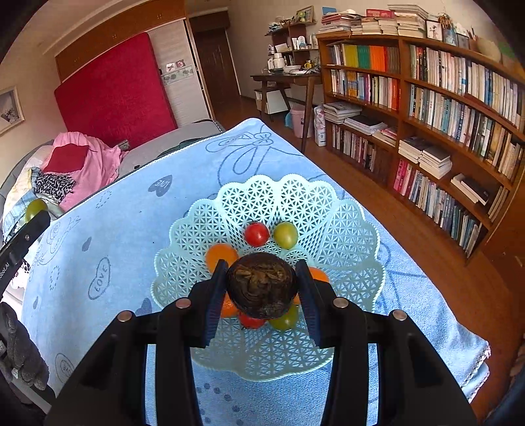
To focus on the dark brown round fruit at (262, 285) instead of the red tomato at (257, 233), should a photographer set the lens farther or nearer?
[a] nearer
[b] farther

a

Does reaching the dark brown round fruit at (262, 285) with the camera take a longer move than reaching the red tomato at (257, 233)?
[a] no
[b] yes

a

